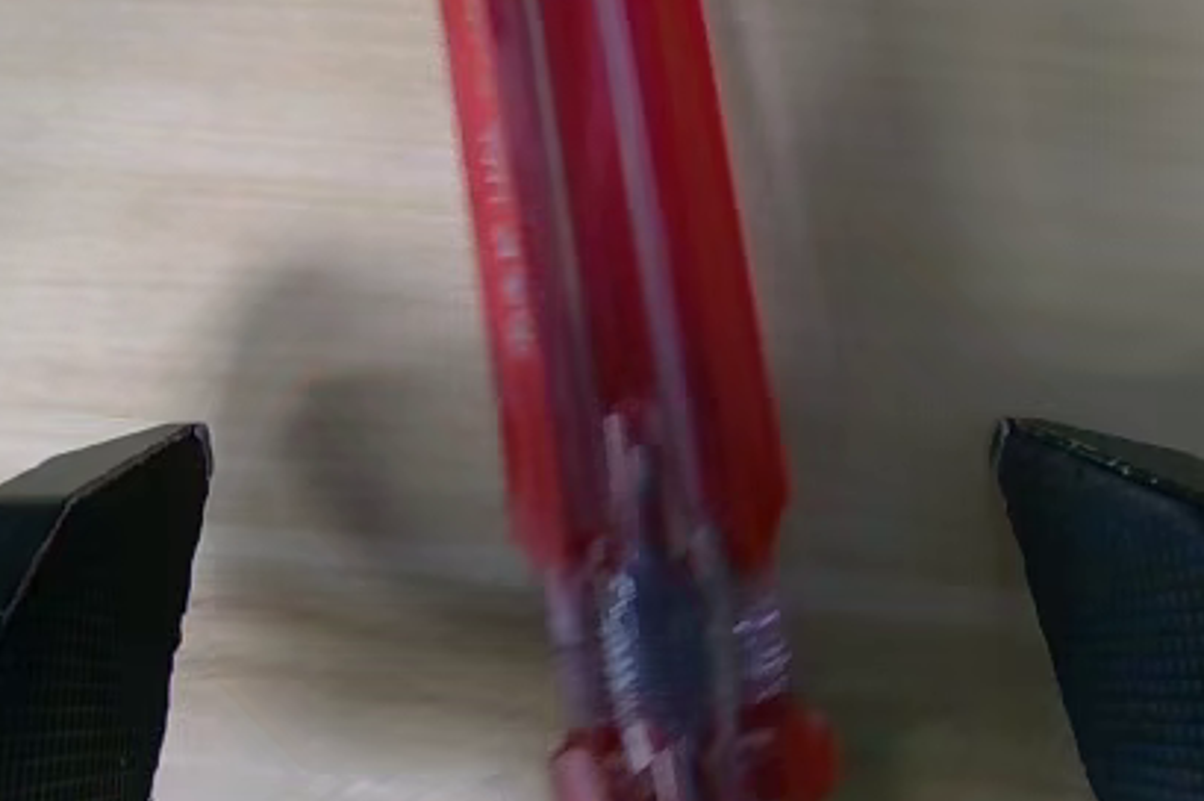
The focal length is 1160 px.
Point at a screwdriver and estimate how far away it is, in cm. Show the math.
Pixel: (646, 452)
Opposite edges: (504, 459), (774, 412)
Size in the image = √((774 − 504)² + (459 − 412)²) = 274 px
Actual size ≈ 2.3 cm
Depth = focal length × actual size ÷ size in the image = 1160 × 2.3 ÷ 274 = 9.7 cm
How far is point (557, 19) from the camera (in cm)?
10.3
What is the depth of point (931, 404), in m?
0.11
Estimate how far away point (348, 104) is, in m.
0.12
